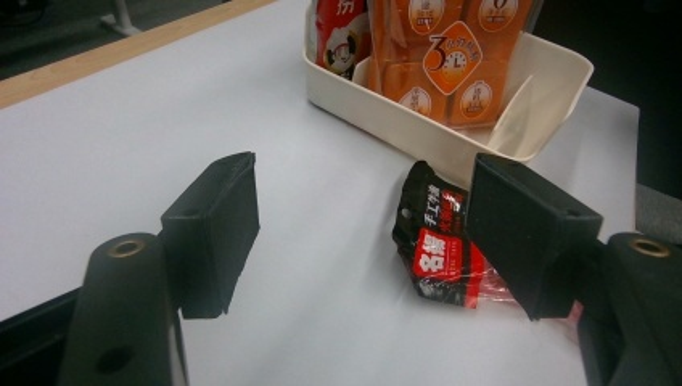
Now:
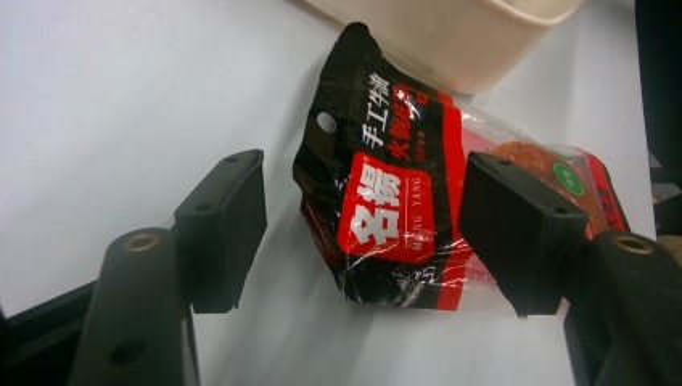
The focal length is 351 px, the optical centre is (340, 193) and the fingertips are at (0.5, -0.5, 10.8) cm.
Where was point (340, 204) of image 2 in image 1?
[413, 253]
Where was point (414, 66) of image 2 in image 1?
[455, 179]
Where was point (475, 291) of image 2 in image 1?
[490, 302]
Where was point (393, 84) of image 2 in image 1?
[442, 190]
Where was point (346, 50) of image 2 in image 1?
[415, 174]
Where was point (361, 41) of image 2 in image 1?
[423, 168]
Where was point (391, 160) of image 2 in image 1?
[440, 232]
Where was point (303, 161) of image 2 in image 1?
[396, 232]
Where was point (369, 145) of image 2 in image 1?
[428, 224]
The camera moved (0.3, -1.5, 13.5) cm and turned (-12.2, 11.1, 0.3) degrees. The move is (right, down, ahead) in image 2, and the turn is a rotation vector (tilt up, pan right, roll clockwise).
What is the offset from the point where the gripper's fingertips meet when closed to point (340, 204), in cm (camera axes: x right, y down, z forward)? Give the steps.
Match in image 1: (413, 253)
Lens distortion: small, but the point shifts too little to triangulate reliably
Depth by eye ≈ 11.5 cm
Right of the camera = (x - centre x) * depth / focal length = (340 - 340) * 11.5 / 351 = 0.0 cm
Down from the camera = (y - centre y) * depth / focal length = (204 - 193) * 11.5 / 351 = 0.4 cm
From the fingertips = (right, down, depth) - fingertips = (0.0, 0.4, 11.5) - (0.5, -0.5, 10.8) = (-0.5, 0.9, 0.7) cm
Between the fingers? maybe
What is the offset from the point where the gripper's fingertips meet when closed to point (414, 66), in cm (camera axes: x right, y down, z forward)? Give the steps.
Match in image 1: (455, 179)
Lens distortion: small
With the camera's turn undone = (455, 179) rotated by (12.2, -11.1, -0.3) degrees = (385, 104)
Shift in y = 104 - 66 = 38 px
Pixels from centre = 104 - 193 = -89 px
Depth = (focal length * move down - pixels from centre * move ahead) / shift = (351 * (-1.5) - (-89) * 13.5) / 38 = (-526.5 - (-1201.5)) / 38 = 675 / 38 = 17.8 cm
Right of the camera = (x - centre x) * depth / focal length = (414 - 340) * 17.8 / 351 = 3.8 cm
Down from the camera = (y - centre y) * depth / focal length = (66 - 193) * 17.8 / 351 = -6.4 cm
From the fingertips = (right, down, depth) - fingertips = (3.8, -6.4, 17.8) - (0.5, -0.5, 10.8) = (3.3, -5.9, 7.0) cm
Between the fingers? no
